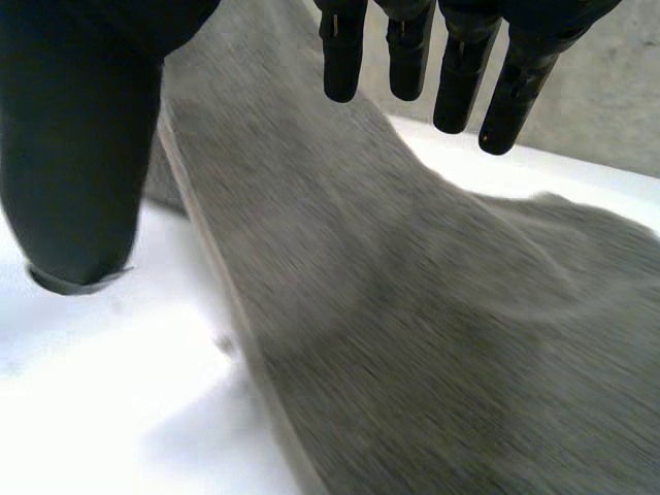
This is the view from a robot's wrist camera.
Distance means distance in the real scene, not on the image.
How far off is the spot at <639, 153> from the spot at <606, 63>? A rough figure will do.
0.14 metres
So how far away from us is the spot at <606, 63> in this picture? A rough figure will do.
0.58 metres
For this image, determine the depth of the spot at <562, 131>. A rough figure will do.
0.64 metres
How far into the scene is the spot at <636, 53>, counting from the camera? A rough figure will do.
0.56 metres
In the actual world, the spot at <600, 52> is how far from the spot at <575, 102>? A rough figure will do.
0.07 metres
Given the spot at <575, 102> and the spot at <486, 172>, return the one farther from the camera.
the spot at <575, 102>
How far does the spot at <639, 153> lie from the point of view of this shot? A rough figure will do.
0.59 metres
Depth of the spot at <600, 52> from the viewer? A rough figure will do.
0.58 metres
